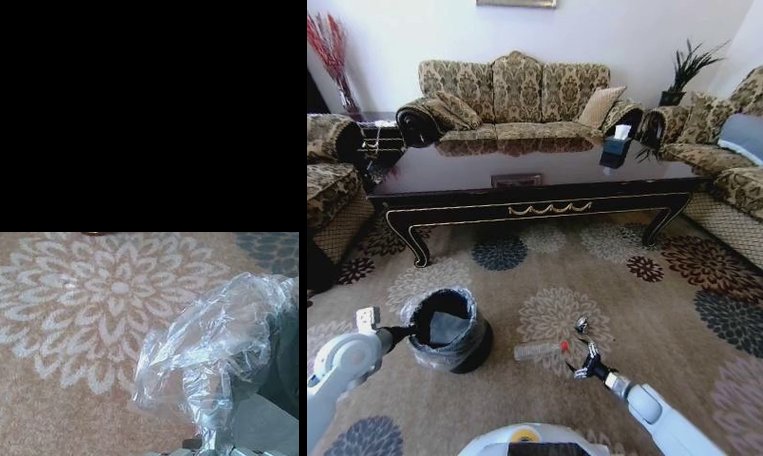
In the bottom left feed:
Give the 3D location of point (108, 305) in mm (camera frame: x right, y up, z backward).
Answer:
(-71, 67, -618)

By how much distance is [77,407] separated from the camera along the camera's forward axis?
0.50 meters

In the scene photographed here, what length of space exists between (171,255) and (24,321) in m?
0.31

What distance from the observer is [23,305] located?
60.3 centimetres

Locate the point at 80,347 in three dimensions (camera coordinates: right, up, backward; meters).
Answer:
(-0.108, -0.007, -0.558)

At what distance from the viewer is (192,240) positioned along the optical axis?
74.8cm

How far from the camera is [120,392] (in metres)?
0.52

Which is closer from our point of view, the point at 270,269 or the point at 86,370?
the point at 86,370

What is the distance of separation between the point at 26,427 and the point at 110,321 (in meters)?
0.22

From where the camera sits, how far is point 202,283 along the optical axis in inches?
26.34

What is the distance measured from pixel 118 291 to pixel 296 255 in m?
0.41

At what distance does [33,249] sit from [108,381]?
0.33m

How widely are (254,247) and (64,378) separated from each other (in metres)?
0.50

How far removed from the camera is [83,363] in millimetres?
541

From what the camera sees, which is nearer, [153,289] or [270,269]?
[153,289]

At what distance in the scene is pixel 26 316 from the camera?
1.934 ft

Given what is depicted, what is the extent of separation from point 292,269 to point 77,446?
22.12 inches

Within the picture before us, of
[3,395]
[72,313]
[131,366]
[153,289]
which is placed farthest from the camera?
[153,289]

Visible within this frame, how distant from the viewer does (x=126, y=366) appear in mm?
542

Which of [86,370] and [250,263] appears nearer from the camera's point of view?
[86,370]

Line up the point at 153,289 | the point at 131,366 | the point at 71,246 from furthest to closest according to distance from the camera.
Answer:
1. the point at 71,246
2. the point at 153,289
3. the point at 131,366

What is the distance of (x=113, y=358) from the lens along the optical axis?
55.1cm

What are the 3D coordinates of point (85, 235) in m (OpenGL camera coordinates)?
(-0.127, 0.218, -0.725)
